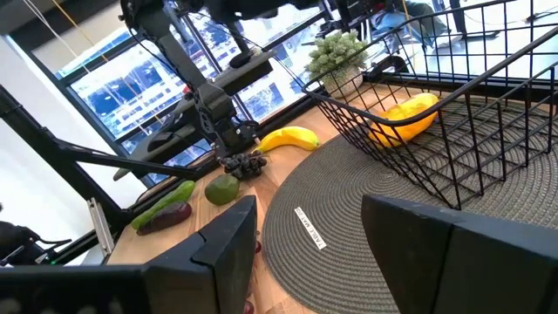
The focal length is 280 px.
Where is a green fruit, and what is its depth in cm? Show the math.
Pixel: (221, 188)
Endpoints: (210, 202), (235, 178)
Apparent size = √((235 - 210)² + (202 - 178)²) = 35 px
Real size ≈ 6.5 cm
Distance from the camera = focal length × real size / apparent size = 280 × 6.5 / 35 = 52.0 cm
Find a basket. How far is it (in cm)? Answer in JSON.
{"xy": [481, 97], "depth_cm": 40.7}
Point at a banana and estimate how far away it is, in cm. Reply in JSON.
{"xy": [291, 135], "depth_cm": 59.1}
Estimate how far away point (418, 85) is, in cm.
54.4
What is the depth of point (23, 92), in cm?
246.1
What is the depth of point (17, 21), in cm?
272.8
